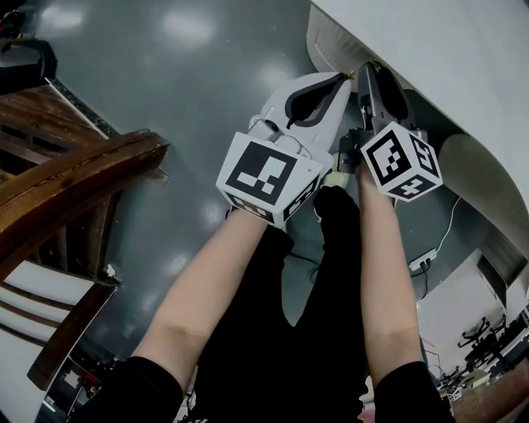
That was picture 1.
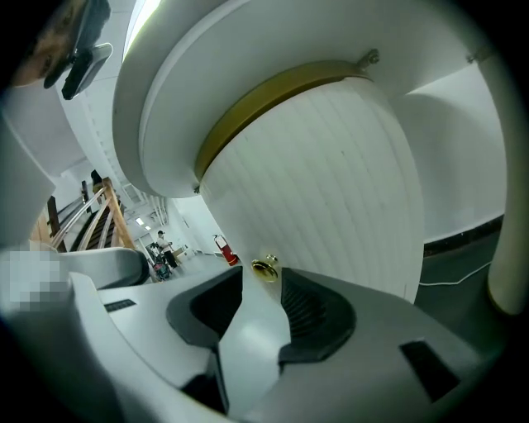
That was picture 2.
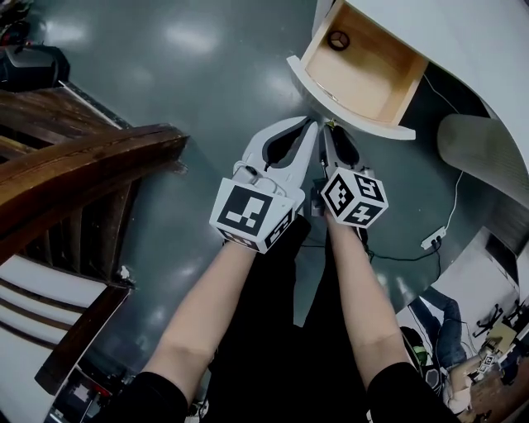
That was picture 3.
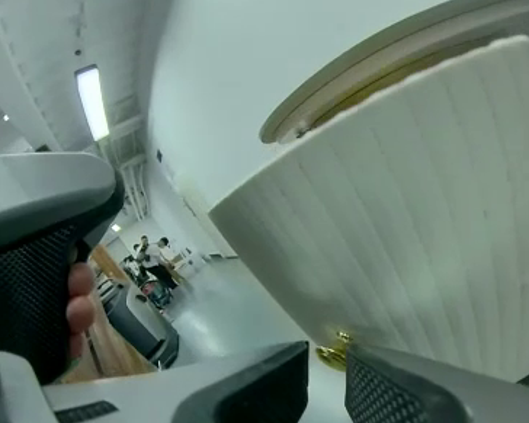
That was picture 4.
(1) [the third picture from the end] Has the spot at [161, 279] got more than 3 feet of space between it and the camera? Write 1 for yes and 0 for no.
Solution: 1
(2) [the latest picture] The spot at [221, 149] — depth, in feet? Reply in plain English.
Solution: The distance between the lens and the spot at [221, 149] is 5.9 feet.
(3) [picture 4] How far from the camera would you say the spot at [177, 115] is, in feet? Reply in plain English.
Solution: From the lens, the spot at [177, 115] is about 6.8 feet away.
